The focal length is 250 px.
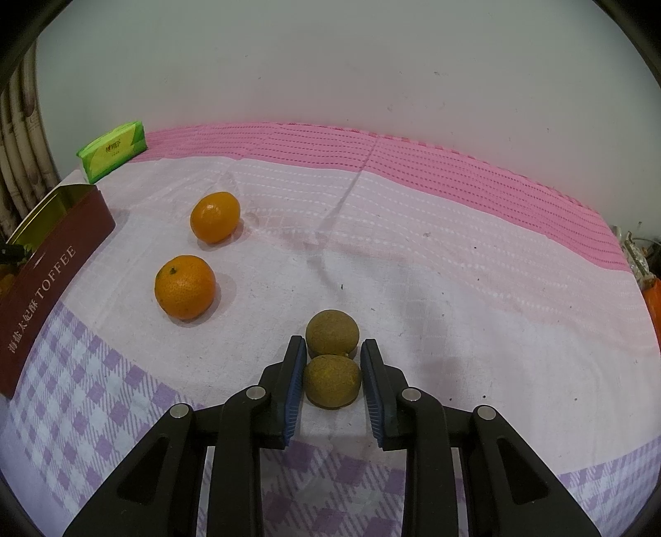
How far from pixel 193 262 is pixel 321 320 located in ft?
0.258

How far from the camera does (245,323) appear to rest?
0.135 meters

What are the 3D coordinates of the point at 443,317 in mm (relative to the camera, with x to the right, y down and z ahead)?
(67, 23, 140)

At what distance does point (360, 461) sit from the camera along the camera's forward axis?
0.296 ft

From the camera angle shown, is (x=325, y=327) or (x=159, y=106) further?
(x=159, y=106)

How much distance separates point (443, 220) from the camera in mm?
206

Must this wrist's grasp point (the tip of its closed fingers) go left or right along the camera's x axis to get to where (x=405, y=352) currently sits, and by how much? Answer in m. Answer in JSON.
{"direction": "right", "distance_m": 0.038}

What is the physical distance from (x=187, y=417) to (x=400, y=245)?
16.3 centimetres

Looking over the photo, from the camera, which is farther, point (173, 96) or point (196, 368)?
point (173, 96)

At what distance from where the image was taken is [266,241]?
0.177 metres

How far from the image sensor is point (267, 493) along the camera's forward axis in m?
0.078

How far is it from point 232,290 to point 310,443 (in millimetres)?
99

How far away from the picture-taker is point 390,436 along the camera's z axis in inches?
2.53

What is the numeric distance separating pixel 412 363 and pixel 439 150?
317 millimetres

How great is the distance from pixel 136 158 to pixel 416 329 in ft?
1.618

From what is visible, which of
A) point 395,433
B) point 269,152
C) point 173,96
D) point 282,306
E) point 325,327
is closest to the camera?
point 395,433

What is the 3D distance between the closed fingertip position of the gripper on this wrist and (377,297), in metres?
0.040

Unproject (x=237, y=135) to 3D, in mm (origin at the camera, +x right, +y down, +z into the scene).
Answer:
(-143, -220, 328)

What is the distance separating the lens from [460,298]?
0.150 m

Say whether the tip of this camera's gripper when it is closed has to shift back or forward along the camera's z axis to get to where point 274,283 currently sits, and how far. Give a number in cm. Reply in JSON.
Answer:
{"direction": "forward", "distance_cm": 2.4}

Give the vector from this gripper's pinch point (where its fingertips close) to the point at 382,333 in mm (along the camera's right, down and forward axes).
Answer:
(27, -7, 3)

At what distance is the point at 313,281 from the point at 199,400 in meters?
0.095

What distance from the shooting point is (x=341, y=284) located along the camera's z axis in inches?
5.91

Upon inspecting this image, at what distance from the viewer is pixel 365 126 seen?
0.337 m

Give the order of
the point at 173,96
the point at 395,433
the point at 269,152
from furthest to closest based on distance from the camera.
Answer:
1. the point at 173,96
2. the point at 269,152
3. the point at 395,433

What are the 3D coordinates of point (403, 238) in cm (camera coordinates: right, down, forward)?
(5.4, -3.0, 18.3)
